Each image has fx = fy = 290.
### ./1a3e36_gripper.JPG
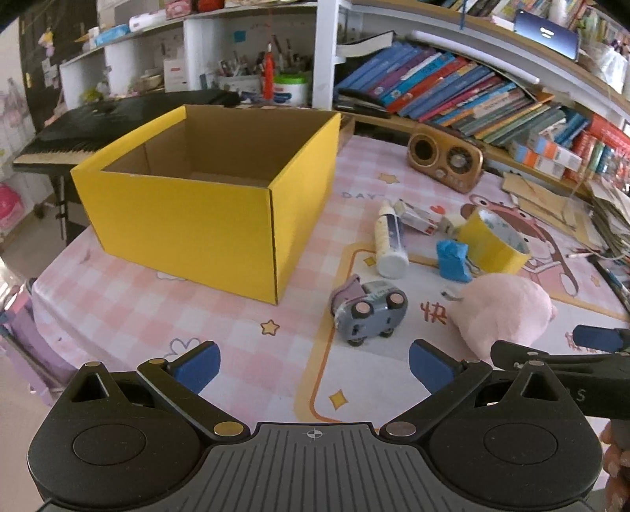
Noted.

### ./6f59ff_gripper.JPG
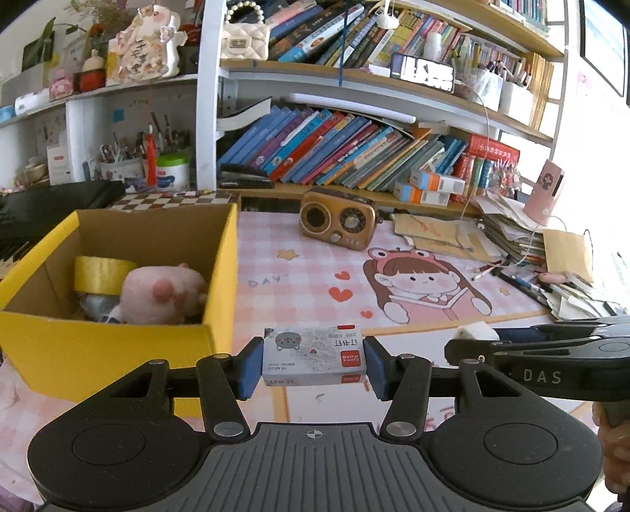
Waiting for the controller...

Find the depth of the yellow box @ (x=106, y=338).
0.152 m
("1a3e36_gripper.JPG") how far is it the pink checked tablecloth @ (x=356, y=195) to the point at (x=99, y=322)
0.350 m
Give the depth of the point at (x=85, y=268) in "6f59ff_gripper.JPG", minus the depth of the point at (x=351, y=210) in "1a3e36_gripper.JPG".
-0.107 m
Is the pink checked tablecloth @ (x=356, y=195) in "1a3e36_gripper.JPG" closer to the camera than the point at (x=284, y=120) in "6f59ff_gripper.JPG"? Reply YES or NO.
YES
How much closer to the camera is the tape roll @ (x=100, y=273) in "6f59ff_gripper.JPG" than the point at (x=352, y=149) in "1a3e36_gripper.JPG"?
0.247 m
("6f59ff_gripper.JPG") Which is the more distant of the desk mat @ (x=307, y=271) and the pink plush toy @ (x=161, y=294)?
the desk mat
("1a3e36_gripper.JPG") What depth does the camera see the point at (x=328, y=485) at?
0.044 m
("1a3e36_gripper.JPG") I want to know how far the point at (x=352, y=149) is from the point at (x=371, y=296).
0.385 m
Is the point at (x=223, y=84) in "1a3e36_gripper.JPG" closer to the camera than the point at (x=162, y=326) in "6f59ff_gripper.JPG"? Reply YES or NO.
NO
